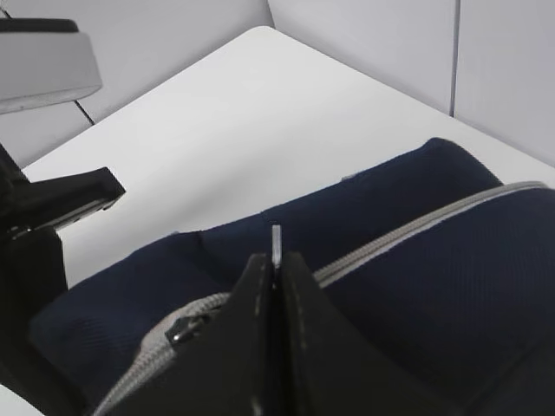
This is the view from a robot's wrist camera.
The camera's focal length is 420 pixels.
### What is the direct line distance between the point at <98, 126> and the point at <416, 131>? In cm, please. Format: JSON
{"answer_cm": 49.0}

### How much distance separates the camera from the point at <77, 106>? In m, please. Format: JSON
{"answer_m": 0.661}

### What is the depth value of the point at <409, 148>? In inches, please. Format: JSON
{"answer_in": 18.6}

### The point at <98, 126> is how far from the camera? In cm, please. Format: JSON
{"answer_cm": 68.6}

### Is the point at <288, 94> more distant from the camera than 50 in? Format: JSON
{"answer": false}

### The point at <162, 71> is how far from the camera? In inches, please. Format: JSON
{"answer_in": 27.9}

